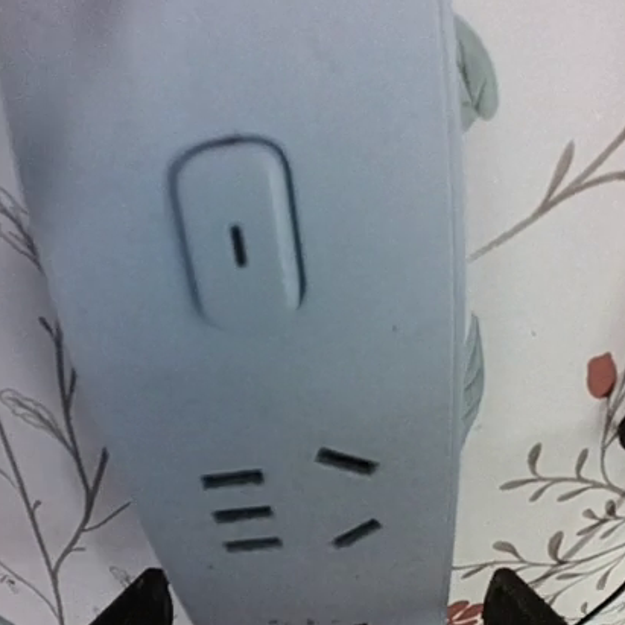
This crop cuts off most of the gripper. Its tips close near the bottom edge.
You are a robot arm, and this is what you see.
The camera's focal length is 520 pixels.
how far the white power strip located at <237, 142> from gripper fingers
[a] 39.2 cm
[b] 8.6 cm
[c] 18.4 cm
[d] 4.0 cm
[b] 8.6 cm
